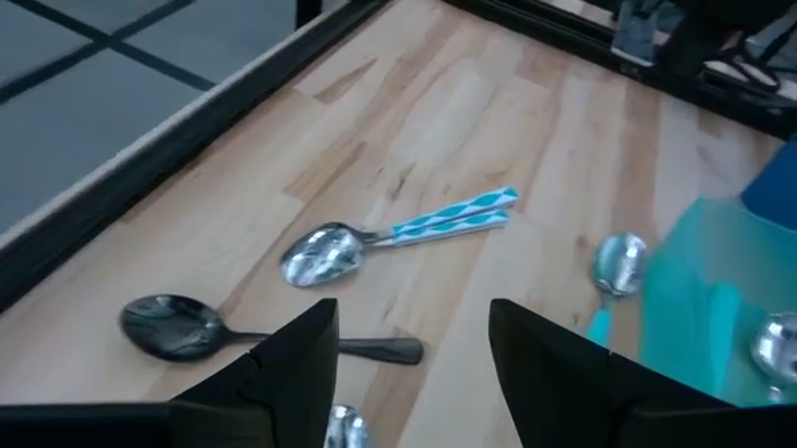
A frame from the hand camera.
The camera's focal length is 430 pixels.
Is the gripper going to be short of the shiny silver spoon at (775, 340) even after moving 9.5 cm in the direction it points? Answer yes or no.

yes

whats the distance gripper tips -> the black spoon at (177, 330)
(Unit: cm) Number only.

17.1

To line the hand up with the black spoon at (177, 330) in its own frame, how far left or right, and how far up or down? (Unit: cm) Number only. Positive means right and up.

-11.7, -6.7

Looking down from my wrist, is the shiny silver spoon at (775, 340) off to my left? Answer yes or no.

no

